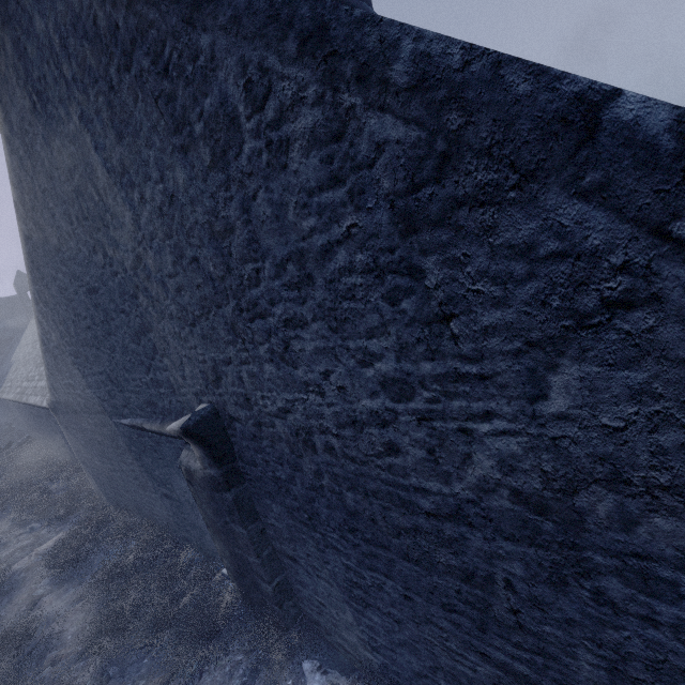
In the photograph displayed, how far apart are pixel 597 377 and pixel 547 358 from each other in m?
0.18

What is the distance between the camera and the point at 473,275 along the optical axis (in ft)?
4.94

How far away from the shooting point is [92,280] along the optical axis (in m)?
4.93

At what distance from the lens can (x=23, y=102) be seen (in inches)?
168

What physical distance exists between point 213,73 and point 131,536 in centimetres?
858

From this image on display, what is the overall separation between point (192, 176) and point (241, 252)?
715 millimetres

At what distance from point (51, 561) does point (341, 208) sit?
9778mm

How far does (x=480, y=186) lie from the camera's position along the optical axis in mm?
1367

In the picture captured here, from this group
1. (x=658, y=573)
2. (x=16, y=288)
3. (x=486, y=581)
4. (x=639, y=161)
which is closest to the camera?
(x=639, y=161)

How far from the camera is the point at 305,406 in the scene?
271 centimetres

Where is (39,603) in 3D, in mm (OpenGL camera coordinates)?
(-5814, -4994, -6562)

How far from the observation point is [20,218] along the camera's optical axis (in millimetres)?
5637

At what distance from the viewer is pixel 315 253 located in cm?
207

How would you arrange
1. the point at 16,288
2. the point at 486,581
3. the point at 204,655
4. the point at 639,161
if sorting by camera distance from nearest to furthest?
the point at 639,161
the point at 486,581
the point at 204,655
the point at 16,288

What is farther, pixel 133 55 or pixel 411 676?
pixel 411 676

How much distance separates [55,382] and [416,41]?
9712 millimetres

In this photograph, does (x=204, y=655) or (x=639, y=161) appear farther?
(x=204, y=655)

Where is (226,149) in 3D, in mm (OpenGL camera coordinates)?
(-764, 1270, -2252)

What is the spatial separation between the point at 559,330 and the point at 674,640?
151 cm

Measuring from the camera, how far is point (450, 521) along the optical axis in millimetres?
2152

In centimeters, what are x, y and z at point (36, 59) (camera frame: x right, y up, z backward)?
(-327, 303, -367)

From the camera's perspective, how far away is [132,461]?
680 centimetres
